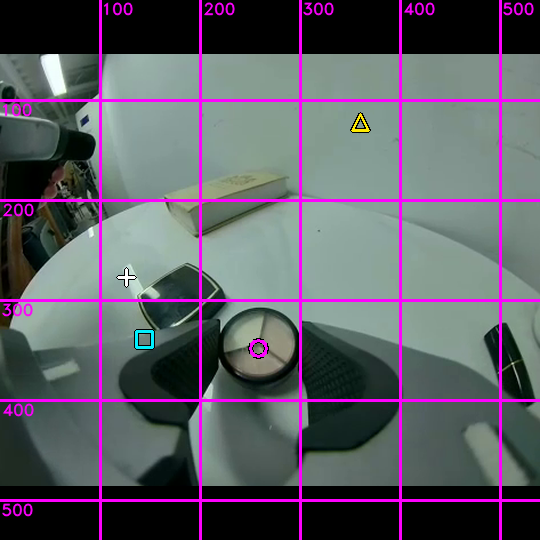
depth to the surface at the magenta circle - 10.3 cm
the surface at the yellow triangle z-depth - 19.7 cm
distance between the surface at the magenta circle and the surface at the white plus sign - 20.9 cm
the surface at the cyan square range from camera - 6.3 cm
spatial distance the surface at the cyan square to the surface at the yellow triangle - 35.7 cm
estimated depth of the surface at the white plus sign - 19.2 cm
